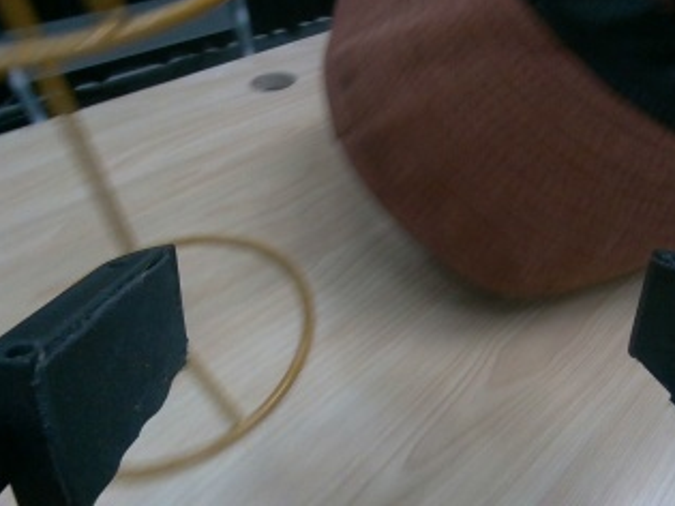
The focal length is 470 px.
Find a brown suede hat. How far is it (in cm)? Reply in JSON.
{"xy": [543, 183], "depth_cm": 21.3}
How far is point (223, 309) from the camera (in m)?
0.28
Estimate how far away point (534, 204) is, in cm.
21.8
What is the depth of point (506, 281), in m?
0.25
